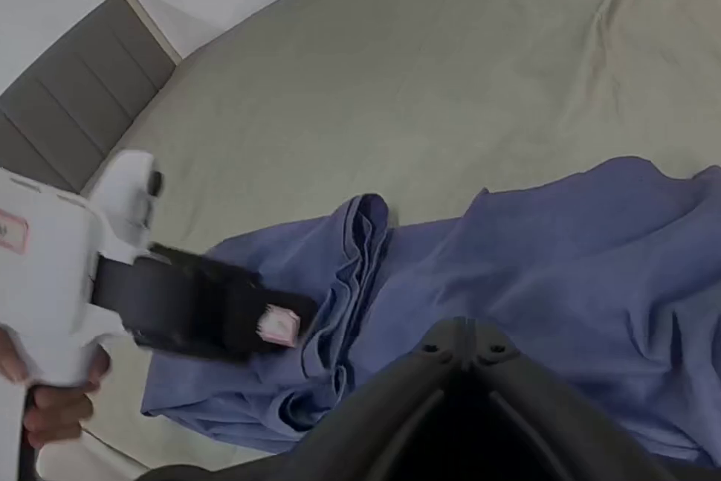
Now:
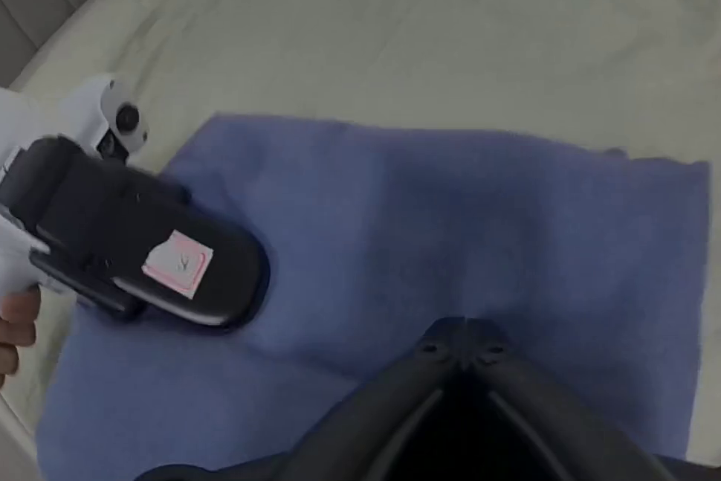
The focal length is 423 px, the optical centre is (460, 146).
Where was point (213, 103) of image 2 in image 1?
[255, 222]
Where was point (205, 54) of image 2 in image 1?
[241, 188]
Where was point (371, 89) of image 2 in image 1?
[354, 197]
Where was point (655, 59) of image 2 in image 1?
[522, 141]
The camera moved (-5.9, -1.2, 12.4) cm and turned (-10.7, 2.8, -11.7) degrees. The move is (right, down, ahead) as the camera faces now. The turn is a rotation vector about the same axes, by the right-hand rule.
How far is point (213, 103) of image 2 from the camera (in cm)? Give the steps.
In image 1: (255, 222)
Lens distortion: too large to triangulate
Estimated depth ≈ 24.9 cm
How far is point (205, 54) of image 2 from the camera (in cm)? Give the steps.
In image 1: (241, 188)
Lens distortion: too large to triangulate
Estimated depth ≈ 29.7 cm
